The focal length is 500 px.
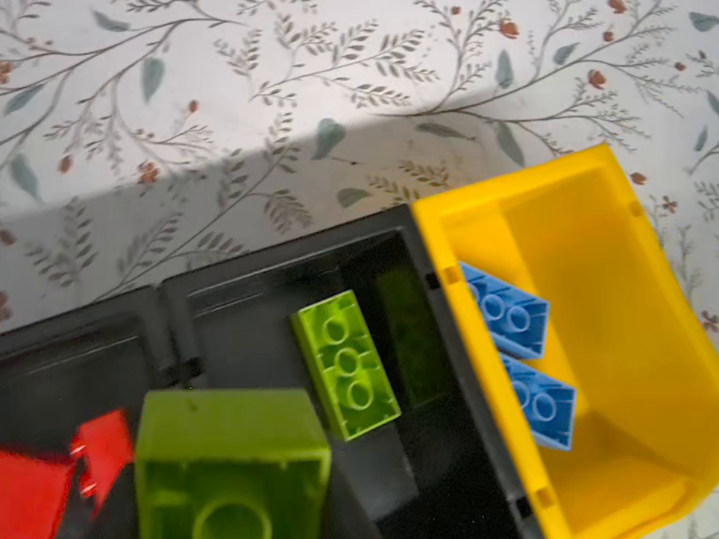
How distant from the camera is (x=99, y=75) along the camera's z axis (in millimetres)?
268

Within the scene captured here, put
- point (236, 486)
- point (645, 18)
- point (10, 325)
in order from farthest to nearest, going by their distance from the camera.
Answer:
point (645, 18) > point (10, 325) > point (236, 486)

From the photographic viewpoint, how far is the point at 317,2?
0.339m

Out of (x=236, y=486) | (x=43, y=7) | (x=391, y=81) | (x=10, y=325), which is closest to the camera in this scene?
(x=236, y=486)

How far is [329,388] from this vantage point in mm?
265

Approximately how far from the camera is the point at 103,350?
0.243 metres

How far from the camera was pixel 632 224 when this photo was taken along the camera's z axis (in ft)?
0.938

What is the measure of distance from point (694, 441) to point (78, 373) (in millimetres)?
299

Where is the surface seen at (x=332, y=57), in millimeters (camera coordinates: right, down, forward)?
(-18, -135, 335)

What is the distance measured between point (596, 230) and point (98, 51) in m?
0.294

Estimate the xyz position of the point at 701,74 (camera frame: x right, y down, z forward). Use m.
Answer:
(0.255, -0.145, 0.459)

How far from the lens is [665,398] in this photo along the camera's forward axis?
29.9 centimetres

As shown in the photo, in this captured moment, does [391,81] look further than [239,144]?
Yes

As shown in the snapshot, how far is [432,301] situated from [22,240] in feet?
0.687

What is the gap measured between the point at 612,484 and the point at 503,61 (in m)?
0.254

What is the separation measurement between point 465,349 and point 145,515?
178mm

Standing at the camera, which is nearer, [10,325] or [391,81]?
[10,325]

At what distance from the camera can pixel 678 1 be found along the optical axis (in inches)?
18.48

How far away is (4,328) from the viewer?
22.7cm

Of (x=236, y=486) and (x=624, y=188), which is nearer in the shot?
(x=236, y=486)

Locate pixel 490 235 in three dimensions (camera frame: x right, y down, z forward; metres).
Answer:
(0.077, -0.022, 0.348)

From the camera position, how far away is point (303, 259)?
0.217 metres

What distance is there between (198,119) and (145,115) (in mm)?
32
